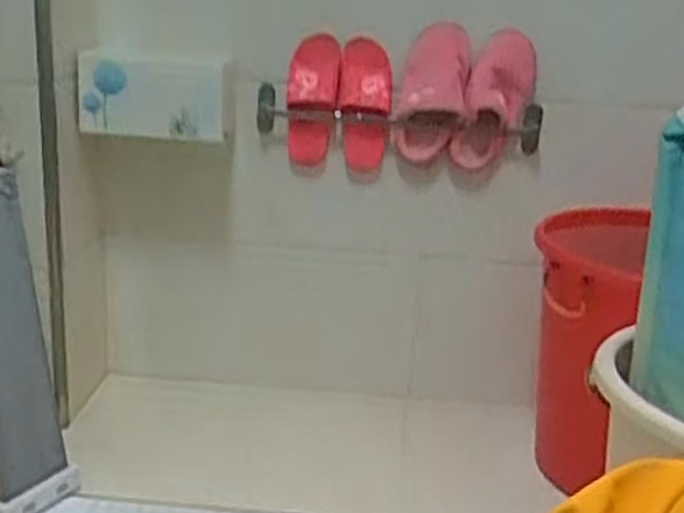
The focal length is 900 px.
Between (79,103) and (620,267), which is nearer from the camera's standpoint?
(620,267)

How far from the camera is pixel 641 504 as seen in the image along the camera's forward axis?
0.27 meters

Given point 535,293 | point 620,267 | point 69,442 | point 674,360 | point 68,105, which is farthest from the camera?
point 535,293

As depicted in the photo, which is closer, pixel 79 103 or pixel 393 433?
pixel 79 103

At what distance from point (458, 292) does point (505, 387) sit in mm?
228

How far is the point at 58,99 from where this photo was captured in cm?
131.4

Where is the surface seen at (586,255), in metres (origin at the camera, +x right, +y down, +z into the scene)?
(0.341, -0.001, 1.242)

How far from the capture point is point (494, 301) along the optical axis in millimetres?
1586

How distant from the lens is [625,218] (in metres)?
1.30

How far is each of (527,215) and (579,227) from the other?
229 mm

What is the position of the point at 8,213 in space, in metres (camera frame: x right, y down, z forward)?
(-0.445, -0.057, 1.208)

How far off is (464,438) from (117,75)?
0.82 metres

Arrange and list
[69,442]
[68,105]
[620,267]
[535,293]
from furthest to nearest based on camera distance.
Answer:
1. [535,293]
2. [69,442]
3. [68,105]
4. [620,267]

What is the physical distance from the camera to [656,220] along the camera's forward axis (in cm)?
99.7

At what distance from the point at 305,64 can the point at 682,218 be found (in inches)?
25.90

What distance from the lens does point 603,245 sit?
125.5 cm

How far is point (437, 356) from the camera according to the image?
1.58 m

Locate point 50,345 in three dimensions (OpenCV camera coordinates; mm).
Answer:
(-439, 135, 1362)

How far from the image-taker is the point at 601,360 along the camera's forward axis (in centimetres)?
102.7

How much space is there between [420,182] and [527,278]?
0.902 feet

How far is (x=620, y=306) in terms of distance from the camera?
1189 mm

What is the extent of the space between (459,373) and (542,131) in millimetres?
460

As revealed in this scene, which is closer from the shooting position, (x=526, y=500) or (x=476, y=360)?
(x=526, y=500)
